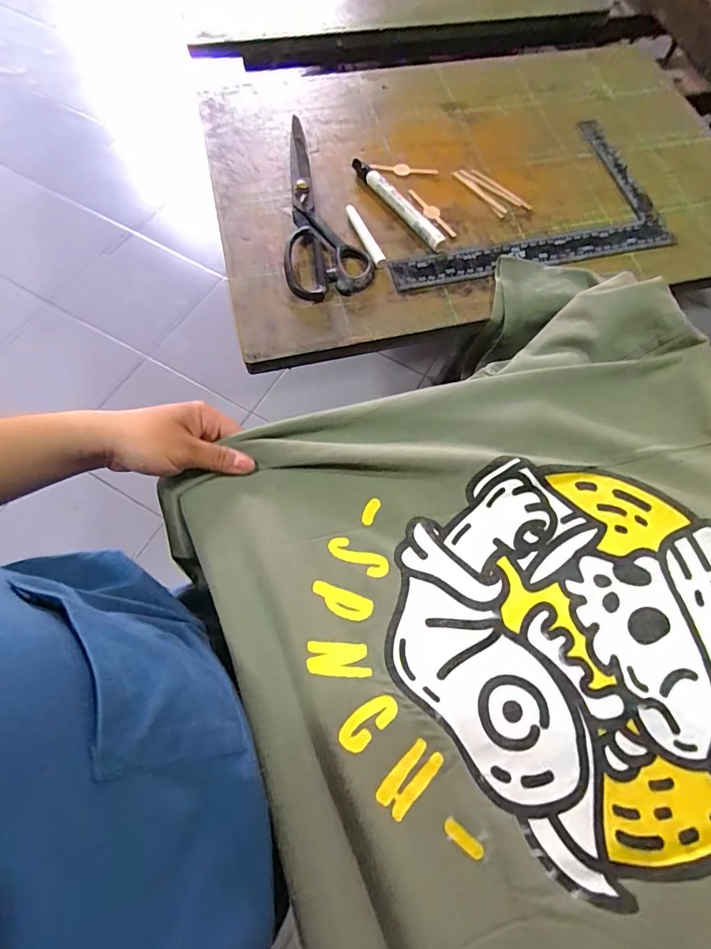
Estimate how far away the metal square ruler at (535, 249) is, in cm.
48.9
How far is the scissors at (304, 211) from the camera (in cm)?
45.9
